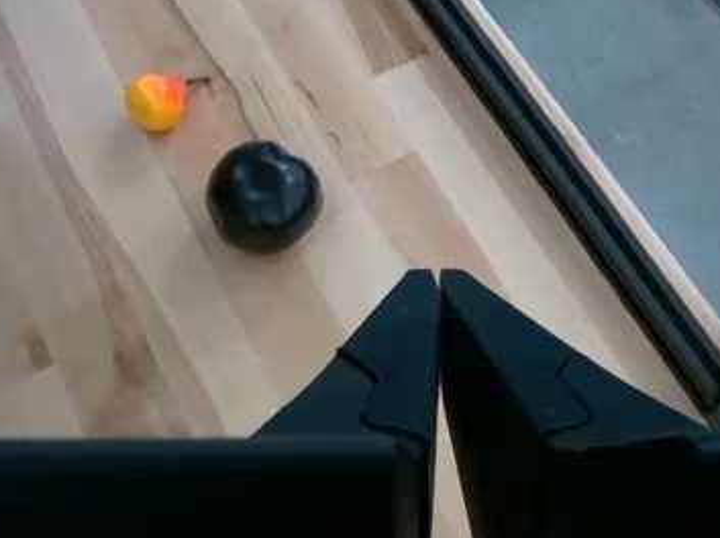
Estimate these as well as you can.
In this picture, how far from the camera is the small orange-yellow toy fruit? Use a full sentence.
Answer: The small orange-yellow toy fruit has a depth from the camera of 35.9 cm.
check: width of the small orange-yellow toy fruit < 1 cm? Write 1 for yes and 0 for no.
Answer: 0
